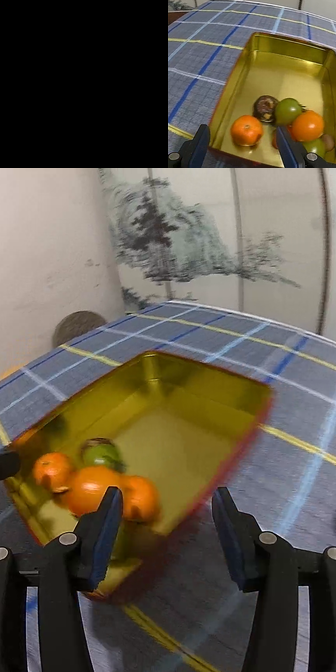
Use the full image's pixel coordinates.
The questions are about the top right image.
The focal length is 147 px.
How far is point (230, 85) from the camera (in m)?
0.211
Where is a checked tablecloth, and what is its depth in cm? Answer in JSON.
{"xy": [169, 71], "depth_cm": 28.3}
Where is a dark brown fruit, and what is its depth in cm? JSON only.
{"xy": [265, 108], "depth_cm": 19.8}
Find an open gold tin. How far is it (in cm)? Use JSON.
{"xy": [289, 56], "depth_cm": 30.1}
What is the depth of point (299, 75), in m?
0.270
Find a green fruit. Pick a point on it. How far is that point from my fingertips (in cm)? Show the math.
Where the fingertips would meet: at (241, 127), depth ≈ 13.1 cm
Green fruit: at (288, 110), depth ≈ 17.3 cm
Forward = object depth - fingertip depth = 17.3 - 13.1 = 4.2 cm
Right of the fingertips ≈ 5.8 cm
Down from the fingertips ≈ -0.8 cm
Distance = √(forward² + right² + down²) = √(4.2² + 5.8² + (-0.8)²) = 7.2 cm
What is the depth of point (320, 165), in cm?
6.5
